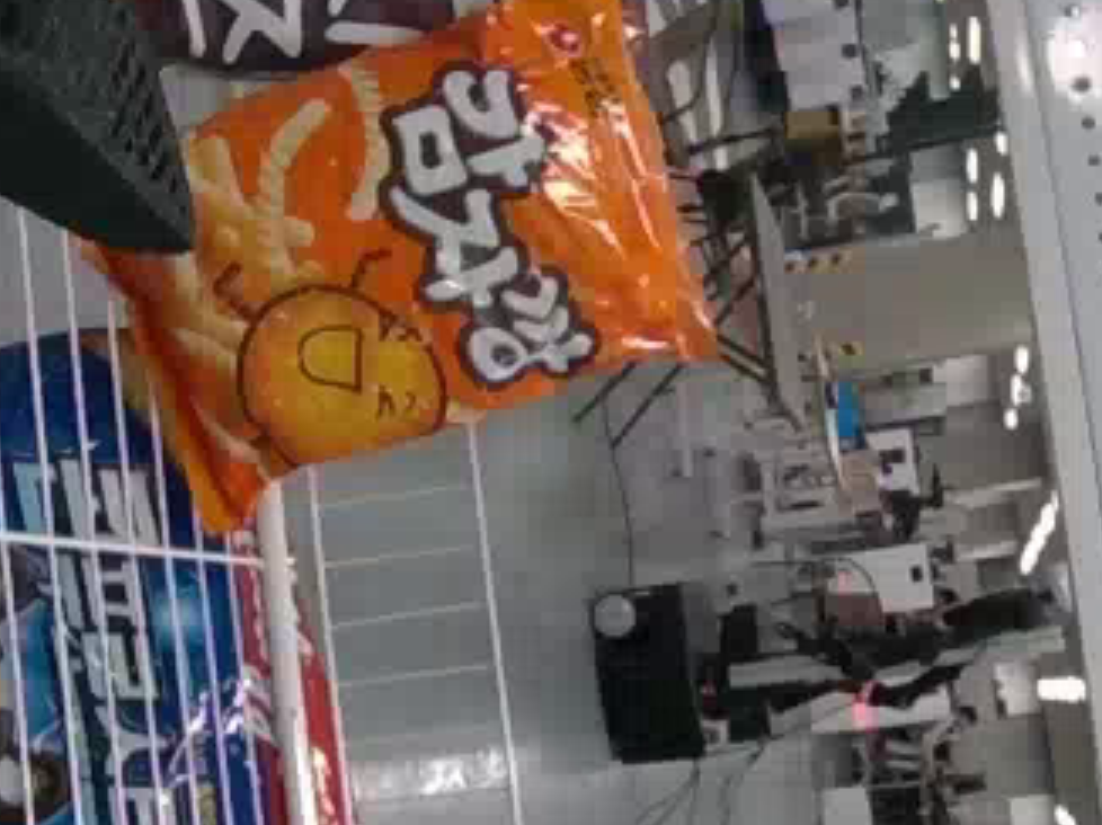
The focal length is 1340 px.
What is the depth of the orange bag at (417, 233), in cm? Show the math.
True size ≈ 21.6 cm
Opposite edges: (138, 334), (659, 147)
Size in pixels = √((659 - 138)² + (334 - 147)²) = 554 px
Depth = focal length · true size / size in pixels = 1340 · 21.6 / 554 = 52.2 cm
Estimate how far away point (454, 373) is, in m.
0.53
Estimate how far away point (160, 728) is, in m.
0.55
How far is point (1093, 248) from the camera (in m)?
0.53
